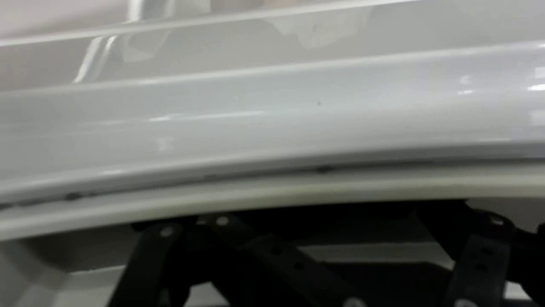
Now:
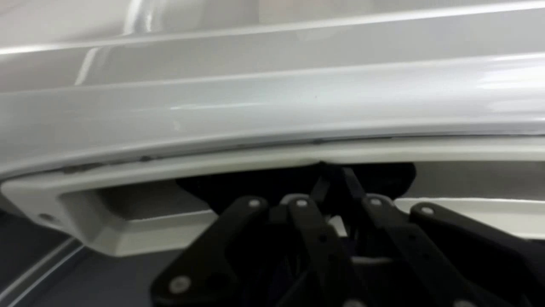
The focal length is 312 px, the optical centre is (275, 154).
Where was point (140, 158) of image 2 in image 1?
[65, 196]
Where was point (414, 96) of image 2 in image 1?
[470, 99]
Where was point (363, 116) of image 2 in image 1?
[392, 130]
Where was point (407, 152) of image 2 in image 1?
[460, 185]
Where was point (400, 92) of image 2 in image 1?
[448, 94]
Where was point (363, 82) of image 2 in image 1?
[391, 79]
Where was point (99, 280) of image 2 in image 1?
out of view
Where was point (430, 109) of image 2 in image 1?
[497, 119]
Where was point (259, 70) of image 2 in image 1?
[236, 66]
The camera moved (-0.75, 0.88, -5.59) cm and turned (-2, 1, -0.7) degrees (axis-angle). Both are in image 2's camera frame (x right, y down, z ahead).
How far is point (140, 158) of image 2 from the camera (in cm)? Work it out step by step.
Same point in image 1: (65, 196)
Lens distortion: small
Corrected for the turn = (65, 196) rotated by (2, -1, 0.7) degrees = (57, 183)
Disparity in x = 57 - 140 = -83 px
Pixels from centre = 57 - 275 = -218 px
Depth = (focal length * move right - pixels from centre * move ahead) / disparity = (312 * (-0.75) - (-218) * (-5.59)) / (-83) = (-234 - 1218.62) / (-83) = -1452.62 / (-83) = 17.5 cm
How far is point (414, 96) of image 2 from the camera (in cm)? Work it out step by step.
Same point in image 1: (470, 99)
Lens distortion: small
Corrected for the turn = (470, 99) rotated by (2, -1, 0.7) degrees = (464, 91)
Disparity in x = 464 - 414 = 50 px
Pixels from centre = 464 - 275 = 189 px
Depth = (focal length * move right - pixels from centre * move ahead) / disparity = (312 * (-0.75) - 189 * (-5.59)) / 50 = (-234 - (-1056.51)) / 50 = 822.51 / 50 = 16.5 cm
